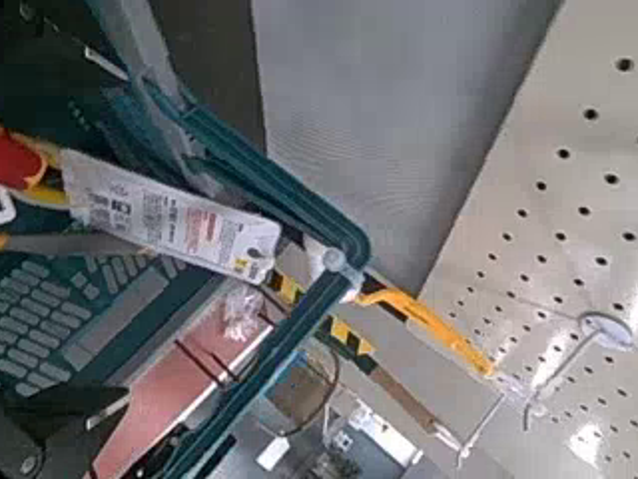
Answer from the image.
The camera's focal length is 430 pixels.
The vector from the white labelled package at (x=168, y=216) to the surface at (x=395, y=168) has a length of 0.21 meters.
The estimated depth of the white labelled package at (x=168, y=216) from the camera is 0.28 meters.
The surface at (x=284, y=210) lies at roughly 0.20 meters from the camera.
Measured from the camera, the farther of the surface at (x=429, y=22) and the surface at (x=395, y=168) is the surface at (x=395, y=168).
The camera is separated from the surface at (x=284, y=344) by 0.16 meters.
